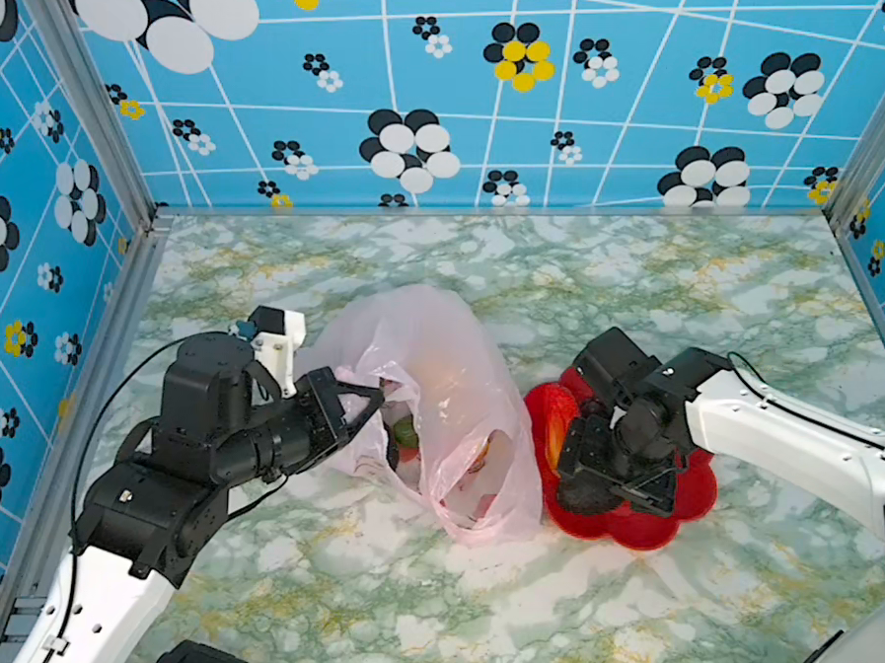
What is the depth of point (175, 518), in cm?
49.0
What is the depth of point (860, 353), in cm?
105.0
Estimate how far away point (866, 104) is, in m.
1.112
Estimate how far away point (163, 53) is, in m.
1.039
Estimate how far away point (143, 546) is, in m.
0.479
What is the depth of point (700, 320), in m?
1.094
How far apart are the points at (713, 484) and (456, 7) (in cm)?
70.0
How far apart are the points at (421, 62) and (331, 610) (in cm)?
73.6
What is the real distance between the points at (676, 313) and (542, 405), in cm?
29.4
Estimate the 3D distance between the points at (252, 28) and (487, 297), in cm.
51.7
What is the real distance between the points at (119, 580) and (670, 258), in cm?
93.1
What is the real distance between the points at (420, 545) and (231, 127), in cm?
69.0
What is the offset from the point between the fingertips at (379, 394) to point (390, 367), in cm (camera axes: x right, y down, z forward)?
0.5, -1.8, 6.8
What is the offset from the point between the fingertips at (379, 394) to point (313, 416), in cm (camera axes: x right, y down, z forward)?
-4.8, 0.5, -9.1
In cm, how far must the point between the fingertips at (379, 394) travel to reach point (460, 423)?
15.4
